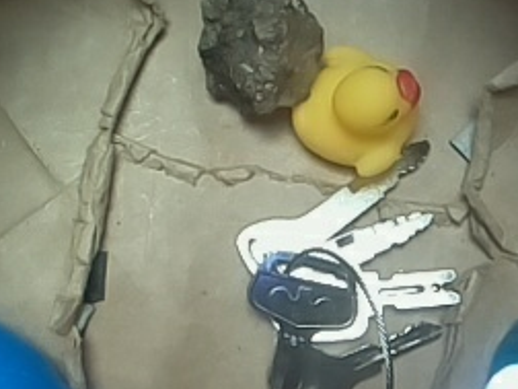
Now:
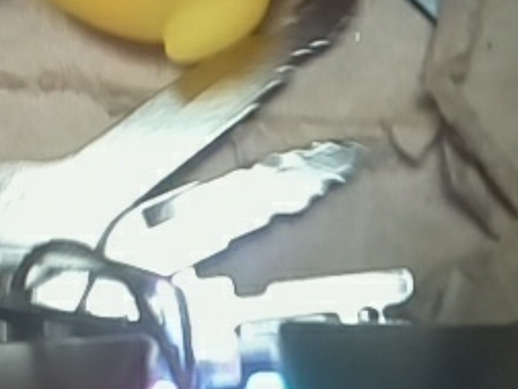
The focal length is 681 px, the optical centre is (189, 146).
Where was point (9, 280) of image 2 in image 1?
[285, 267]
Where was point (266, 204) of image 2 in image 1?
[390, 239]
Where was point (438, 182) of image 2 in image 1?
[467, 232]
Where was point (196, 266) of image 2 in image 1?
[360, 265]
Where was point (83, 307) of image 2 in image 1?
[319, 280]
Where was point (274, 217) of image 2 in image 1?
[393, 244]
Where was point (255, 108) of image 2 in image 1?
[385, 195]
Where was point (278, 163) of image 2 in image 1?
[396, 221]
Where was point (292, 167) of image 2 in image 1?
[402, 223]
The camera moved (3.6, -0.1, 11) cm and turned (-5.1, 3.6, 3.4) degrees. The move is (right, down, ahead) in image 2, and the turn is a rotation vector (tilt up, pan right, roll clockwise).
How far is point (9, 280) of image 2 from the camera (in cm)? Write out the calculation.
Match in image 1: (285, 267)
Lens distortion: small
With the camera's turn undone = (285, 267) rotated by (5.1, -3.6, -3.4) degrees = (246, 200)
Parallax in x = 246 - 9 = 237 px
Pixels from centre = 246 - 189 = 57 px
Depth = (focal length * move right - pixels from centre * move ahead) / parallax = (681 * 3.6 - 57 * 11) / 237 = (2451.6 - 627) / 237 = 1824.6 / 237 = 7.7 cm
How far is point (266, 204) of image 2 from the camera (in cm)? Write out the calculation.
Match in image 1: (390, 239)
Lens distortion: small
With the camera's turn undone = (390, 239) rotated by (5.1, -3.6, -3.4) degrees = (346, 166)
Parallax in x = 346 - 266 = 80 px
Pixels from centre = 346 - 189 = 157 px
Depth = (focal length * move right - pixels from centre * move ahead) / parallax = (681 * 3.6 - 157 * 11) / 80 = (2451.6 - 1727) / 80 = 724.6 / 80 = 9.1 cm
